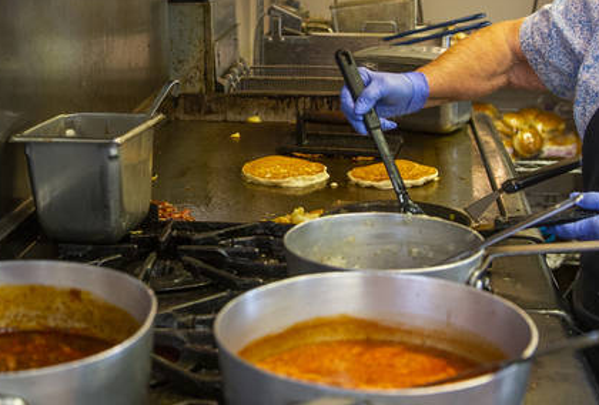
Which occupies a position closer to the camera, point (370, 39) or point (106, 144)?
point (106, 144)

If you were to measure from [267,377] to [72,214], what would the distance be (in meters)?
1.08

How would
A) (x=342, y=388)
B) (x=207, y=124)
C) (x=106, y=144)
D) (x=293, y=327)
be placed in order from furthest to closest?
(x=207, y=124)
(x=106, y=144)
(x=293, y=327)
(x=342, y=388)

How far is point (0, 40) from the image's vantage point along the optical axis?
6.49 feet

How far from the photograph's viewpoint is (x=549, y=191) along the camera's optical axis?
14.4 ft

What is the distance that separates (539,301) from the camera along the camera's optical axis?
1.90 meters

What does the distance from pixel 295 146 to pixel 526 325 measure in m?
1.85

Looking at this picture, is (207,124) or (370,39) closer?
(207,124)

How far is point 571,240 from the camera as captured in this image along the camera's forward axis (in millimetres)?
1760

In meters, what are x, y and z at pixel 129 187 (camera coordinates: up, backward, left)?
(0.03, -2.04, 0.33)

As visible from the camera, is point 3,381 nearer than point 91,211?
Yes

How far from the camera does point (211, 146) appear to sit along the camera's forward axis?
307cm

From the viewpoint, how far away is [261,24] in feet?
17.1

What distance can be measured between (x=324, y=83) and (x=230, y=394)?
8.97 feet

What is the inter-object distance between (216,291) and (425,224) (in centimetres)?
39

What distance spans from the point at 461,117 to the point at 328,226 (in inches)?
69.4

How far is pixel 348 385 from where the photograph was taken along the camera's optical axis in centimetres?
121

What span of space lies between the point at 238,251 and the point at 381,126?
513 mm

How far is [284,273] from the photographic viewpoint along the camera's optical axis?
6.33 ft

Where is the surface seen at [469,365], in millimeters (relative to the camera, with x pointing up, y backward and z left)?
(-191, -1263, -198)

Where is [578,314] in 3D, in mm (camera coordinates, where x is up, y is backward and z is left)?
(-220, -2140, -548)

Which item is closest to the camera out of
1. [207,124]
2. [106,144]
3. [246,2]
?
[106,144]

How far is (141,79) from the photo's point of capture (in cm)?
321
